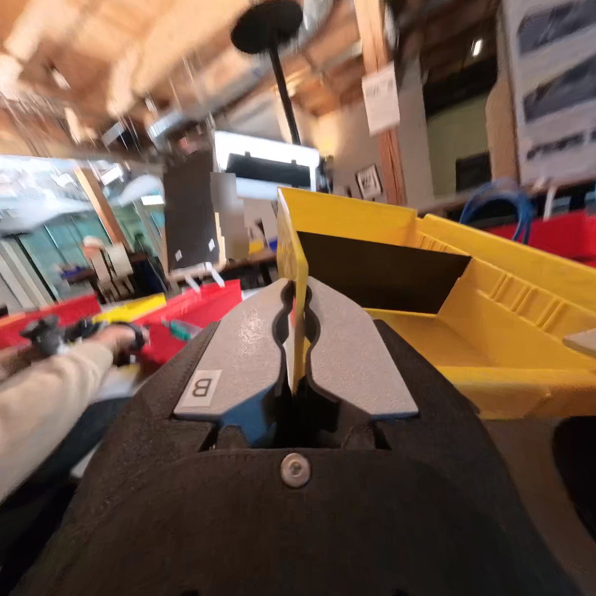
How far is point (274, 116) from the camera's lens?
4.552 metres

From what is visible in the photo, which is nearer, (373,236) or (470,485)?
(470,485)

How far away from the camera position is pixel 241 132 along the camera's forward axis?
487.1 centimetres

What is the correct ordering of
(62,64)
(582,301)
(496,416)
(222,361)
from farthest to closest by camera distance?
(62,64) → (582,301) → (496,416) → (222,361)

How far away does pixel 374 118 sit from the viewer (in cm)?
240.4

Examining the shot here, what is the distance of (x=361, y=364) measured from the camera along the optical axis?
0.252 feet

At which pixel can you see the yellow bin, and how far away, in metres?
(348, 219), 0.352 metres

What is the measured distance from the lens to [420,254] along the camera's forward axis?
24.9cm

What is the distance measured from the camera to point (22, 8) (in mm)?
2063

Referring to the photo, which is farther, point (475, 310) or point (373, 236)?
point (373, 236)

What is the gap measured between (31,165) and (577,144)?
5.318 m

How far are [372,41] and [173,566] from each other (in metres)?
3.218

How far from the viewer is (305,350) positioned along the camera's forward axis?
0.170 metres

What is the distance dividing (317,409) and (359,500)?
28mm

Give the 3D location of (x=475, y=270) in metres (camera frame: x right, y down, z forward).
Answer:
(0.179, -0.028, 0.252)

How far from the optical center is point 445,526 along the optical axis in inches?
1.66

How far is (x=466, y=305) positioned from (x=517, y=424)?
4.55 inches

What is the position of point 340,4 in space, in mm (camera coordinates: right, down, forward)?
(528, -3658, 3117)
